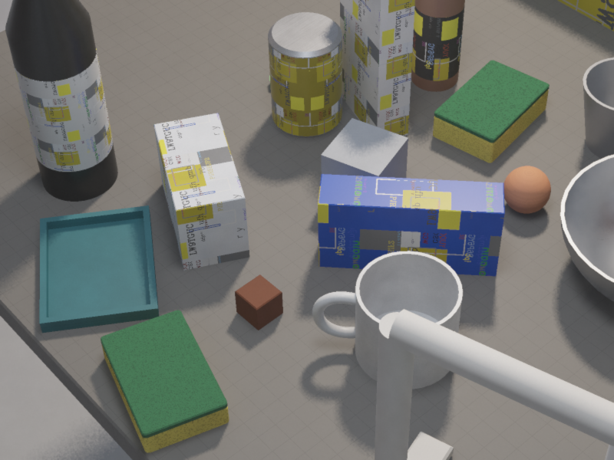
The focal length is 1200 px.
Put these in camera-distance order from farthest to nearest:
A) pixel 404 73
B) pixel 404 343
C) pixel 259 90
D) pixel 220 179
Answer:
1. pixel 259 90
2. pixel 404 73
3. pixel 220 179
4. pixel 404 343

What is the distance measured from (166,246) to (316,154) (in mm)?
191

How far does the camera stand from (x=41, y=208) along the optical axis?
1.174m

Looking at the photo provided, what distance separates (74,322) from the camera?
1059 millimetres

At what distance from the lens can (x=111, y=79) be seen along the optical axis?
1.316 meters

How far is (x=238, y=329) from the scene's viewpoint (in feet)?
3.481

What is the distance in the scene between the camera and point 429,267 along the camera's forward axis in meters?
1.020

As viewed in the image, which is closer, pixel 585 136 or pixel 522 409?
pixel 522 409

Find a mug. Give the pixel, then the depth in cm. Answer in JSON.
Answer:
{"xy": [392, 293], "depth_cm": 104.9}

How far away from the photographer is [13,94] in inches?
51.20

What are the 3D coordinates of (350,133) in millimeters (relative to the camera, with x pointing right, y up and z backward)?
(42, 93, -1151)

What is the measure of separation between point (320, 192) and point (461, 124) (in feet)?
0.687

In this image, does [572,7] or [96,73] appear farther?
[572,7]

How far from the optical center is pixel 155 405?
0.970 m

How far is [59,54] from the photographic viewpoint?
1055 mm

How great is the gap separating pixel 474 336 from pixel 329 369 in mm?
133

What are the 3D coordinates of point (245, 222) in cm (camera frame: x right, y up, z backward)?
(-5.6, 0.7, -108.8)

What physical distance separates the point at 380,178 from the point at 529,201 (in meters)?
0.154
